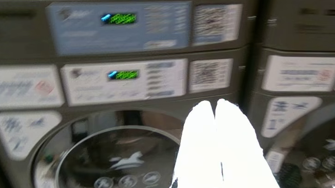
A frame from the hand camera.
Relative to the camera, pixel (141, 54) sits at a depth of 71 centimetres.
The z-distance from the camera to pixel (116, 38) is 67 centimetres.
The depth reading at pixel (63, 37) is 66 centimetres.
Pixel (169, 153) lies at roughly 93 centimetres from the camera.
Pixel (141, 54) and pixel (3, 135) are 41 centimetres apart.
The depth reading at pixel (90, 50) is 68 centimetres.
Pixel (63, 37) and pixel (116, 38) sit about 11 centimetres from each other.
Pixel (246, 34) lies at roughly 75 centimetres from the camera.
